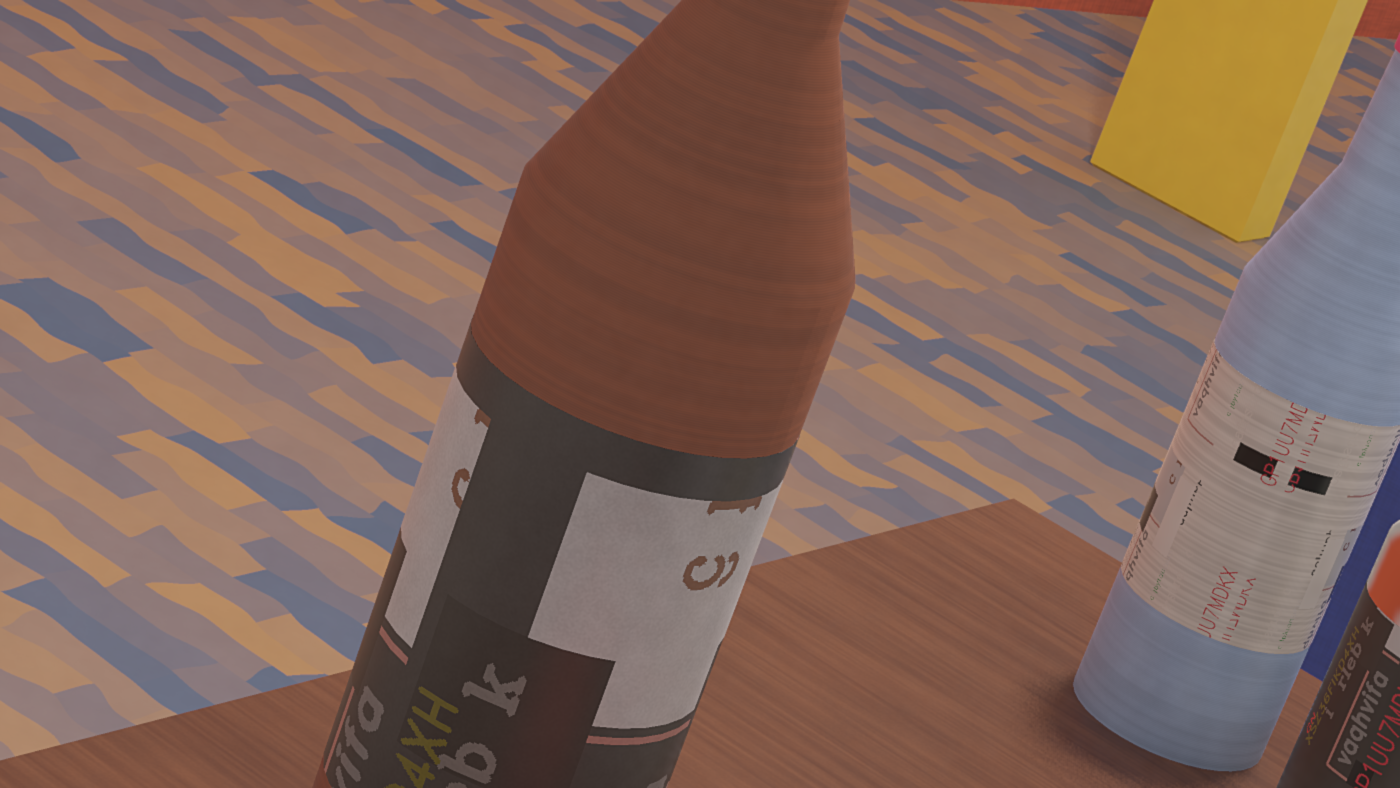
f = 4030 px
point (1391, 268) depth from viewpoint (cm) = 112.7
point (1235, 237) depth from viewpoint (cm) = 426.6
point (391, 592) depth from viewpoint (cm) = 88.6
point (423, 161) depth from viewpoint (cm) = 363.0
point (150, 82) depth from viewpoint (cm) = 357.8
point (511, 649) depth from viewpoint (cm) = 86.4
